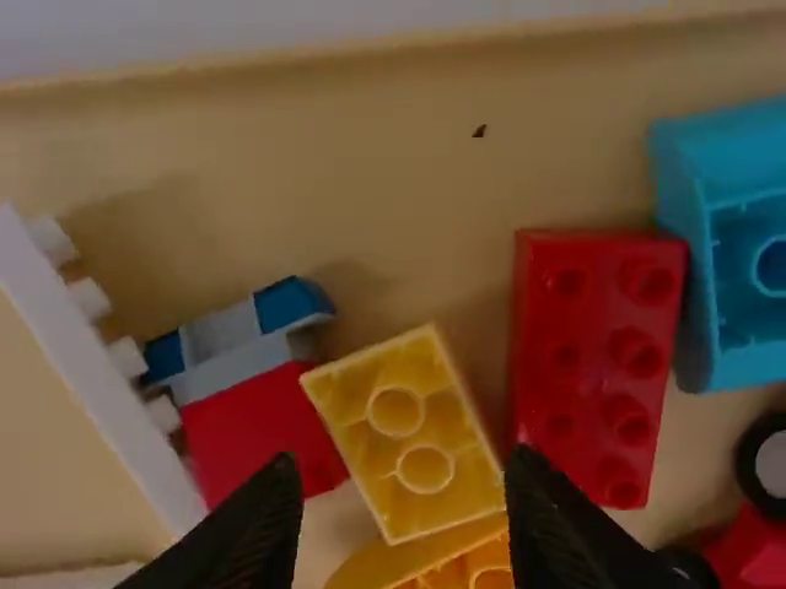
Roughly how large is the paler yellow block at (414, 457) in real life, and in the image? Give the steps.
True size ≈ 4.7 cm
Opposite edges: (368, 348), (444, 528)
Size in pixels = √((444 − 368)² + (528 − 348)²) = 195 px
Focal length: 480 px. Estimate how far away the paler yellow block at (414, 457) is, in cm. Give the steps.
Distance from the camera = focal length × true size ÷ size in pixels = 480 × 4.7 ÷ 195 = 11.6 cm
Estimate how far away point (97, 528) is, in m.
0.152
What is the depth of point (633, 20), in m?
0.102
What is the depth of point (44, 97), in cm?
11.6
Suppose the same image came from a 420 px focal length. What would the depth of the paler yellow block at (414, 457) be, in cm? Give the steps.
Distance from the camera = focal length × true size ÷ size in pixels = 420 × 4.7 ÷ 195 = 10.1 cm
